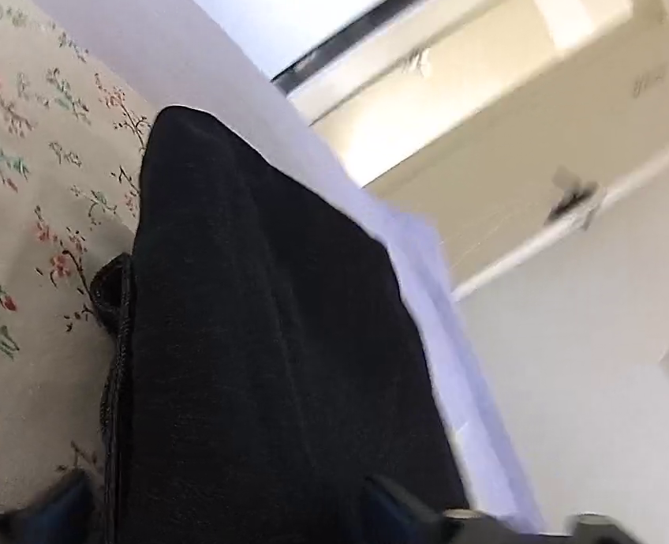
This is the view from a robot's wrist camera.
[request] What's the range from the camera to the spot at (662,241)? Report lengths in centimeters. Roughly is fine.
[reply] approximately 180 cm
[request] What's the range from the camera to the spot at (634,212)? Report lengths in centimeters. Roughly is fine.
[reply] approximately 190 cm
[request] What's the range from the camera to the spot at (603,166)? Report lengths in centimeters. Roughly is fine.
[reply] approximately 196 cm
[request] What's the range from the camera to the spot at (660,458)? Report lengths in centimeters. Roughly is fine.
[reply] approximately 145 cm
